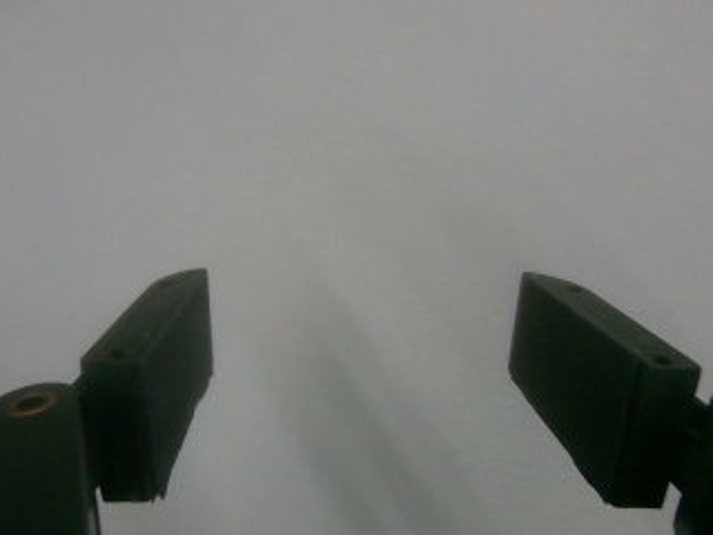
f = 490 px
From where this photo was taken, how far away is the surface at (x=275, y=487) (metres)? Its depth is about 0.151 m.
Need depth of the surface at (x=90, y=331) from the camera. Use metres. Around 0.165 m.
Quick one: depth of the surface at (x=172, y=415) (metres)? Depth: 0.077 m.
